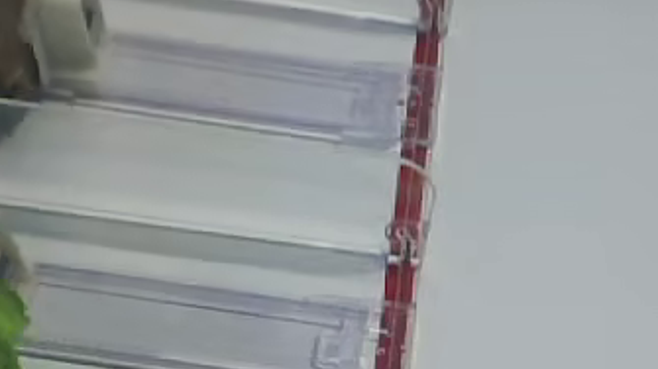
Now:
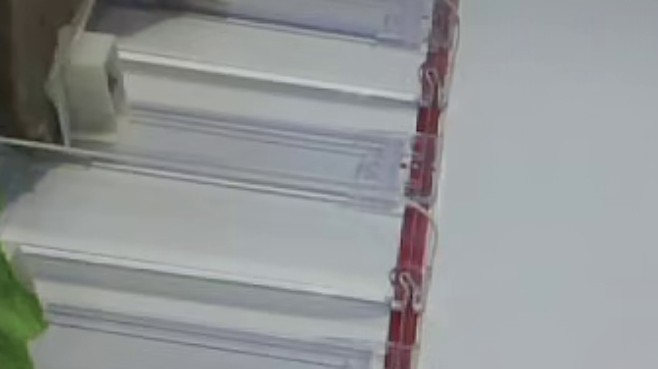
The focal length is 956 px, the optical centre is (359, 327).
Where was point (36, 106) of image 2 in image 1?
[10, 53]
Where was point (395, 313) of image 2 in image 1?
[392, 267]
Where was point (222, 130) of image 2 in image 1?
[210, 63]
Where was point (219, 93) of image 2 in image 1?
[205, 19]
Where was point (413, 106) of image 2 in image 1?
[411, 31]
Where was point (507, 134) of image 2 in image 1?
[511, 63]
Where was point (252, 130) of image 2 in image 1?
[241, 62]
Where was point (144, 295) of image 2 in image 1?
[133, 251]
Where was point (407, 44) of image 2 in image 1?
out of view
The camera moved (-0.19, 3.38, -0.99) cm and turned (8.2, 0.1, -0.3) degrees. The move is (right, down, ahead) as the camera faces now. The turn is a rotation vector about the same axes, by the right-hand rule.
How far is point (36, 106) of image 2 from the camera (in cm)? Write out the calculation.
In image 1: (10, 53)
Lens distortion: small
Without the rotation = (10, 53) rotated by (-8.2, -0.1, 0.3) degrees = (20, 194)
Disparity in y = 194 - 106 = 88 px
Pixels from centre = 194 - 327 = -133 px
Depth = (focal length * move down - pixels from centre * move ahead) / disparity = (956 * 3.38 - (-133) * (-0.99)) / 88 = (3231.28 - 131.67) / 88 = 3099.61 / 88 = 35.2 cm
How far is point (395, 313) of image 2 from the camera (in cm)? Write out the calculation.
In image 1: (392, 267)
Lens distortion: small
Without the rotation = (392, 267) rotated by (-8.2, -0.1, 0.3) degrees = (390, 404)
Disparity in y = 404 - 313 = 91 px
Pixels from centre = 404 - 327 = 77 px
Depth = (focal length * move down - pixels from centre * move ahead) / disparity = (956 * 3.38 - 77 * (-0.99)) / 91 = (3231.28 - (-76.23)) / 91 = 3307.51 / 91 = 36.3 cm
